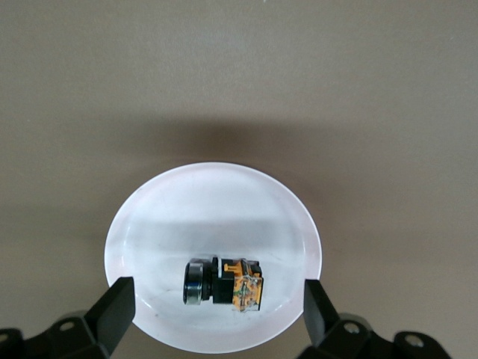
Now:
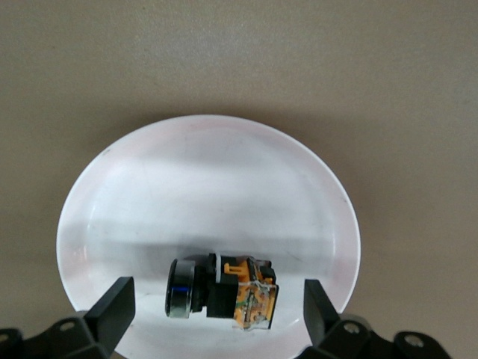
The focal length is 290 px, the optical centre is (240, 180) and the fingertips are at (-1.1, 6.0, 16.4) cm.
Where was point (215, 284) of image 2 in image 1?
[218, 279]
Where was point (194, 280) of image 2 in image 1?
[203, 277]
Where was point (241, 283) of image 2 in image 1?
[236, 277]
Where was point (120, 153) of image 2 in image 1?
[147, 190]
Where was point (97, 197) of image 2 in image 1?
[131, 220]
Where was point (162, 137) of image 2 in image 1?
[175, 177]
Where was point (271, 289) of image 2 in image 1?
[258, 281]
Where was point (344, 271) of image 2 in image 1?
[312, 266]
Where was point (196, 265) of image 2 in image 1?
[203, 266]
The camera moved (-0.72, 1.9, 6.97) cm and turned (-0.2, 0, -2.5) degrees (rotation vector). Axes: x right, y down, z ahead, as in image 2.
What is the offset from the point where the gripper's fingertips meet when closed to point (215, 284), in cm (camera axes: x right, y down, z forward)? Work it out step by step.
Same point in image 1: (218, 279)
Lens distortion: small
With the camera's turn undone = (218, 279) rotated by (0.2, 0, 2.5) degrees = (214, 277)
Shift in y = 277 − 284 = -7 px, too small to triangulate
Depth by eye ≈ 17.0 cm
Right of the camera = (x − centre x) × depth / focal length = (215 − 240) × 17.0 / 290 = -1.5 cm
Down from the camera = (y − centre y) × depth / focal length = (284 − 180) × 17.0 / 290 = 6.1 cm
Offset = (right, down, depth) − fingertips = (-1.5, 6.1, 17.0) − (-1.1, 6.0, 16.4) = (-0.4, 0.1, 0.6) cm
Would closing now pinch that exact spot? maybe
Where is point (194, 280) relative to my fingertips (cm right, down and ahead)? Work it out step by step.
Same point in image 1: (203, 277)
Lens distortion: small
With the camera's turn undone = (203, 277) rotated by (0.2, 0, 2.5) degrees = (199, 274)
Shift in y = 274 − 280 = -6 px, too small to triangulate
Depth by eye ≈ 17.6 cm
Right of the camera = (x − centre x) × depth / focal length = (194 − 240) × 17.6 / 290 = -2.8 cm
Down from the camera = (y − centre y) × depth / focal length = (280 − 180) × 17.6 / 290 = 6.1 cm
Offset = (right, down, depth) − fingertips = (-2.8, 6.1, 17.6) − (-1.1, 6.0, 16.4) = (-1.7, 0.1, 1.2) cm
Would closing now pinch that exact spot? maybe
